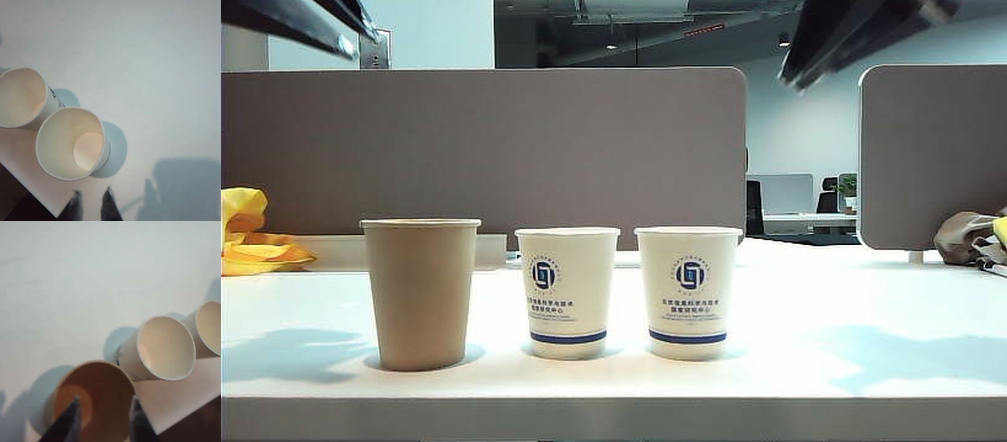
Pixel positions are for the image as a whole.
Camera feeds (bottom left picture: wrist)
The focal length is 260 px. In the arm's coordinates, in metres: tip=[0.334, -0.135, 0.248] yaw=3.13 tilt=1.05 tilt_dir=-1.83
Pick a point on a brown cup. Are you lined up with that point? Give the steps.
Brown cup: pixel (95, 399)
Going straight down, the gripper lands at: (37, 430)
Offset right in the image ≈ 0.056 m
Offset up in the image ≈ 0.034 m
Image right, in the arm's axes = (cos(yaw), sin(yaw)) = (cos(3.13), sin(3.13)) = (-1.000, 0.012)
Image up, in the arm's axes = (-sin(yaw), cos(yaw)) = (-0.012, -1.000)
Move = offset right × image right + offset up × image up = 0.056 × (-1.000, 0.012) + 0.034 × (-0.012, -1.000) = (-0.056, -0.033) m
New position = tip + move = (0.334, -0.135) + (-0.056, -0.033) = (0.278, -0.168) m
Distance to move = √((-0.056)² + (-0.033)²) = 0.065 m
Lined up (within 0.02 m)? 0.065 ≥ 0.02, so no
